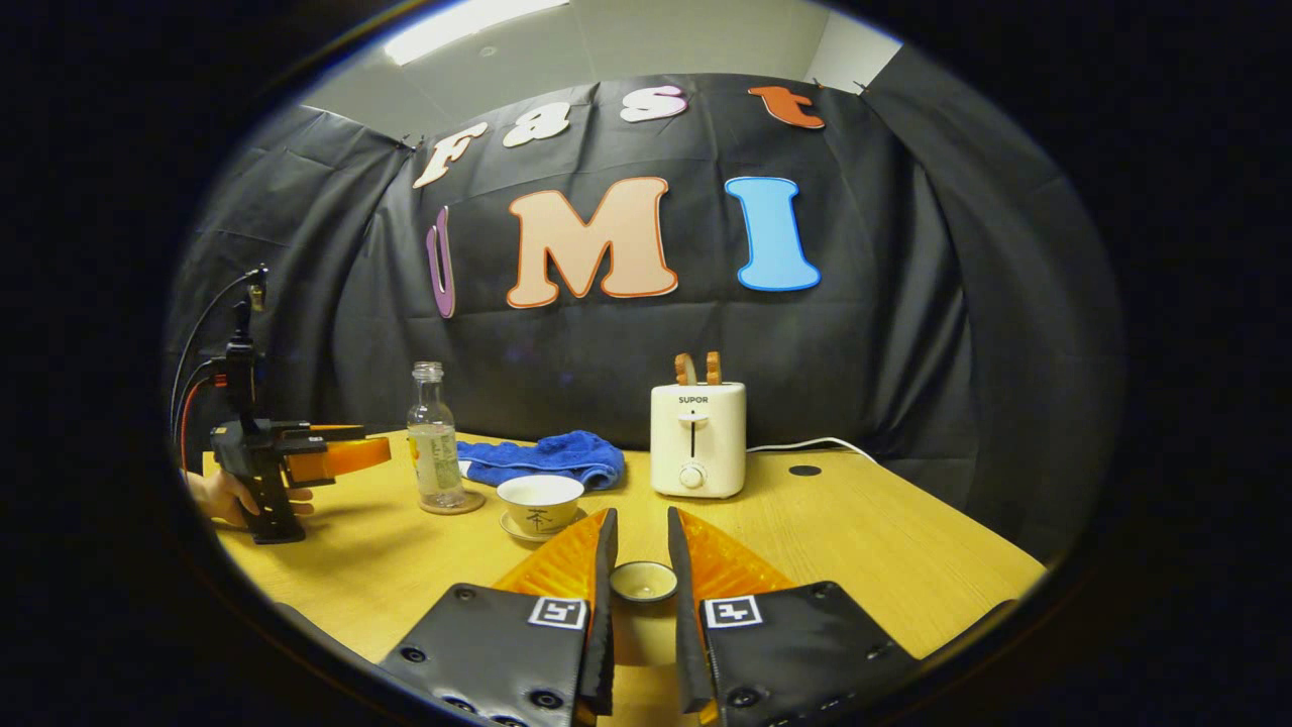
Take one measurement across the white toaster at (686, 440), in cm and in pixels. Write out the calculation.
True size ≈ 12.5 cm
Edge pixels: (650, 440), (745, 440)
Size in pixels = 745 - 650 = 95 px
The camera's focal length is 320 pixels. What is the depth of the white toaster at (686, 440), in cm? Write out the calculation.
Depth = focal length · true size / size in pixels = 320 · 12.5 / 95 = 42.1 cm
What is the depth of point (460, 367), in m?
0.738
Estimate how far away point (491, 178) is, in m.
0.678
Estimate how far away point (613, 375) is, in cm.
66.0
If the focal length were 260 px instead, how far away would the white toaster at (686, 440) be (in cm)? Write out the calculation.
Depth = focal length · true size / size in pixels = 260 · 12.5 / 95 = 34.2 cm
